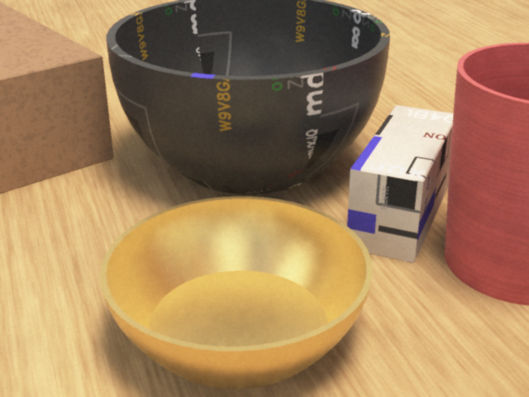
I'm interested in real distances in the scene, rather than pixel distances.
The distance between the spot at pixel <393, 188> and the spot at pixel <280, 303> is 3 inches.
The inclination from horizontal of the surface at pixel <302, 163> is 60°.
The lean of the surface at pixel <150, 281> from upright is 34°.
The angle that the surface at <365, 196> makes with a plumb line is 0°.
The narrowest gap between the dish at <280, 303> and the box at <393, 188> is 1 inch.
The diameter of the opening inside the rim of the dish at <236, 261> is 4 inches.
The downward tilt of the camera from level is 29°.
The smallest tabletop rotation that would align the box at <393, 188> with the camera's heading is 23°.
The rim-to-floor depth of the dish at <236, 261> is 1 inch.
